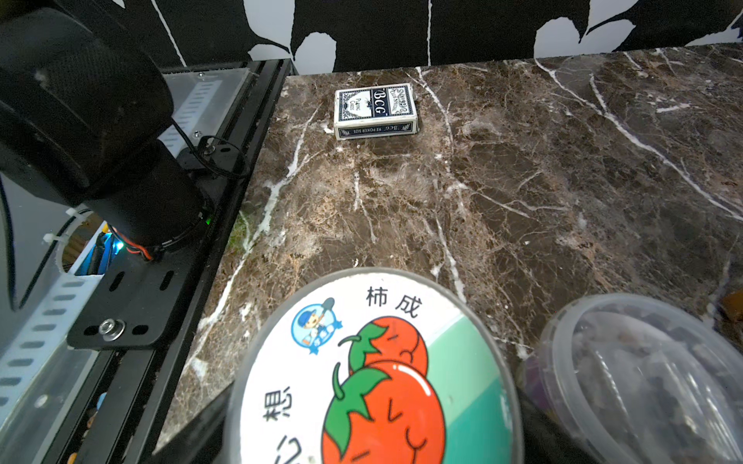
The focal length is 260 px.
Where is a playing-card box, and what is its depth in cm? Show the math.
Position in the image: (375, 110)
Endpoints: (333, 115), (416, 108)
Span in the image = √((416 − 333)² + (115 − 108)²) = 83 px
Physical span ≈ 9.0 cm
Depth = focal length × physical span / span in the image = 260 × 9.0 / 83 = 28.2 cm
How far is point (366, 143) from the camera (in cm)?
28.4
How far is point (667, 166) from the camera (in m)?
0.237
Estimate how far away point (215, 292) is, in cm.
19.9
